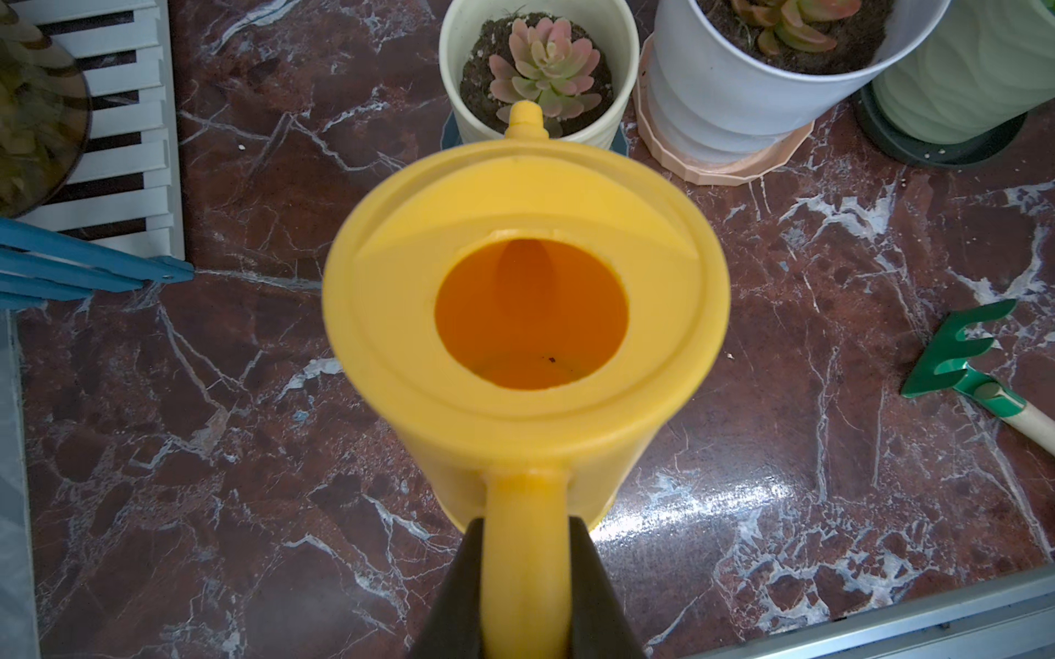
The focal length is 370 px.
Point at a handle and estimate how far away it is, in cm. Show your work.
Position in the image: (525, 570)
Endpoints: (481, 565), (570, 565)
Span in pixels = 570 - 481 = 89 px
Physical span: about 1.5 cm
Depth = focal length * physical span / span in pixels = 370 * 1.5 / 89 = 6.2 cm
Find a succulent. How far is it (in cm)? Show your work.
Position in the image: (554, 62)
Endpoints: (493, 73), (592, 71)
Span in pixels = sqrt((592 - 493)^2 + (73 - 71)^2) = 99 px
Physical span: about 5.6 cm
Depth = focal length * physical span / span in pixels = 370 * 5.6 / 99 = 20.9 cm
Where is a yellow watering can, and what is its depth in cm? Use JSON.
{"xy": [481, 243], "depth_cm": 8.7}
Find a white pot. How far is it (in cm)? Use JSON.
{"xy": [606, 35], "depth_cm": 20.5}
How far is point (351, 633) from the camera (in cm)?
25.5
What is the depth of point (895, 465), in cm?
26.5
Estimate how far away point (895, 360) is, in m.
0.273
